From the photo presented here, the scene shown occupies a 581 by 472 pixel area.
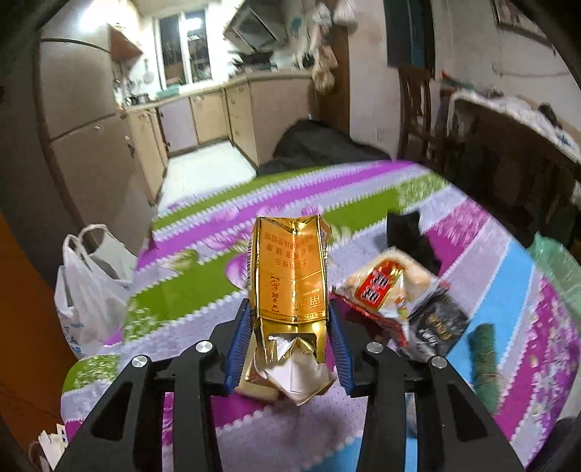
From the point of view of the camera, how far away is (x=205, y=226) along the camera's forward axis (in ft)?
1.00

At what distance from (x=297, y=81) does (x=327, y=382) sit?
164.3 cm

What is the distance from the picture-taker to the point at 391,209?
308mm

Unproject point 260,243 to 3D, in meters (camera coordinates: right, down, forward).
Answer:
(-0.016, -0.002, 0.124)

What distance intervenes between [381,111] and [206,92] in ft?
6.75

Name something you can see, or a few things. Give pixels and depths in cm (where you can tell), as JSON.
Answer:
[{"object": "crumpled gold carton", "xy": [291, 276], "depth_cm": 12.3}, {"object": "striped tablecloth", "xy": [189, 291], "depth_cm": 22.0}, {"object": "black cloth", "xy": [407, 232], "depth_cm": 20.8}, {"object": "red-and-white snack wrapper", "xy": [385, 287], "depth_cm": 15.8}, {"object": "black packet", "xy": [436, 327], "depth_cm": 15.1}, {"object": "white plastic bag", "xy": [87, 287]}]

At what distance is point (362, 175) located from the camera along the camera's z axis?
1.304 feet

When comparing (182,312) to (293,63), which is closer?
(182,312)

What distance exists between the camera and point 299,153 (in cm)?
118.2

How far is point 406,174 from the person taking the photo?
403 mm

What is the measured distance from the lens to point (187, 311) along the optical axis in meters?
0.20

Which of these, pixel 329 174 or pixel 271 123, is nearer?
pixel 329 174

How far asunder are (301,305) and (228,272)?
14.2 cm

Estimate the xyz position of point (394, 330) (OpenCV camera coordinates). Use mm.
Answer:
(79, 62, 147)

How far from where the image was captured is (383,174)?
1.310ft

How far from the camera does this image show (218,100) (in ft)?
7.25

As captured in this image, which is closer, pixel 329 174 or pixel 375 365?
pixel 375 365

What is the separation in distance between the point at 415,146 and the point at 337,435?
2.05m
